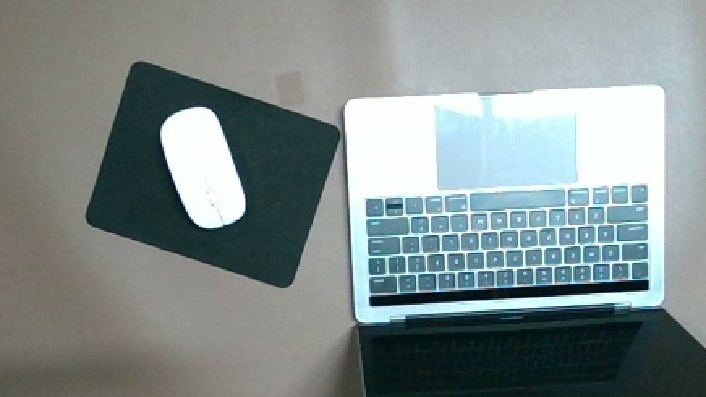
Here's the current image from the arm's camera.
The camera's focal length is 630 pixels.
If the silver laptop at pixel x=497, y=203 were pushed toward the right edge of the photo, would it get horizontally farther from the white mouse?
yes
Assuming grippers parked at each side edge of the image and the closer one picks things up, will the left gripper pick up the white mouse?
yes
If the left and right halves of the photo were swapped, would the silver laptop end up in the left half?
yes
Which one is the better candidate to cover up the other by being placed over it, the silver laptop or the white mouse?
the silver laptop
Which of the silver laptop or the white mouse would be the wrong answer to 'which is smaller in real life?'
the silver laptop
